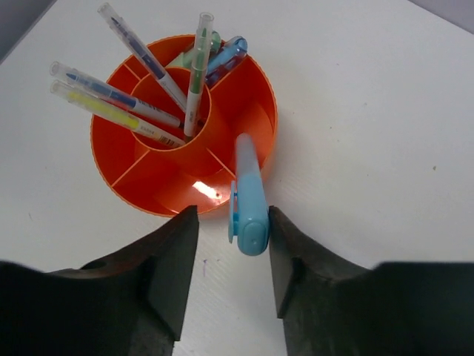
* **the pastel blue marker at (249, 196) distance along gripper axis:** 0.6 cm.
